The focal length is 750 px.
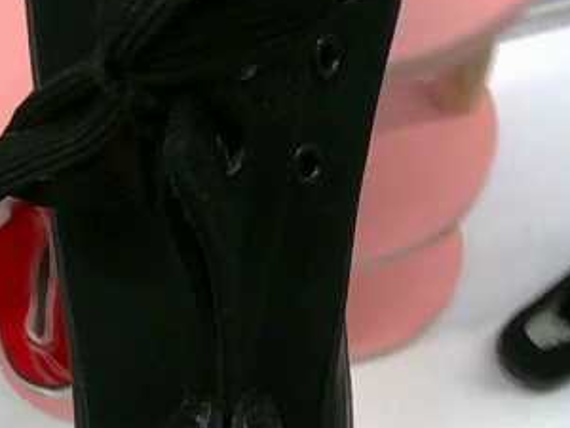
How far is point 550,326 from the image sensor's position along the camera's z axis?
21.95 inches

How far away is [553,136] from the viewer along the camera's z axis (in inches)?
26.92

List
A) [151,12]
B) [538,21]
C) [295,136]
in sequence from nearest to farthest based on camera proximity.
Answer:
[151,12]
[295,136]
[538,21]

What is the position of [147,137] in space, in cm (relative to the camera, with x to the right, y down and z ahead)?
(-2.5, -1.3, 13.5)

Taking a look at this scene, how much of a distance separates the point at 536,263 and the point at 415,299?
11.6 cm

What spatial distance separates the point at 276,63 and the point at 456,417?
1.583 feet

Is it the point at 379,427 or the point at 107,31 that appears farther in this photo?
the point at 379,427

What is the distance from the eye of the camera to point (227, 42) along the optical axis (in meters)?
0.14

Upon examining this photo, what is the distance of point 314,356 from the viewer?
16.4cm

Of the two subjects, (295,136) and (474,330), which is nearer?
(295,136)

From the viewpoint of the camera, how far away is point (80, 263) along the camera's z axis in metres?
0.15

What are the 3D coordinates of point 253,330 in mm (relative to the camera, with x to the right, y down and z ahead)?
(-7, 24, 153)

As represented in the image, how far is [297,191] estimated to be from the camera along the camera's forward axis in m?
0.15

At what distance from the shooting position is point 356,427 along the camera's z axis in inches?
22.52

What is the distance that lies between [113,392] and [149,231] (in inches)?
1.41

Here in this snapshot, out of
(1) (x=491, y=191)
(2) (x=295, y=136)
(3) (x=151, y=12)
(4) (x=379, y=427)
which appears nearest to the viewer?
(3) (x=151, y=12)

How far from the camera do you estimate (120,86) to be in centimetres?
13.1

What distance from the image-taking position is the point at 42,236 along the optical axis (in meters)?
0.40

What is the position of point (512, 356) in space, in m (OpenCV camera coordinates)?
(0.170, 0.107, 0.554)

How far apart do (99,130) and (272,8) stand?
0.124 feet

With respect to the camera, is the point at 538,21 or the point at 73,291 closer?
the point at 73,291

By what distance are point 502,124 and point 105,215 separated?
0.60 m

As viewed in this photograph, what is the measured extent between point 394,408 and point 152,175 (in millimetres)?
477
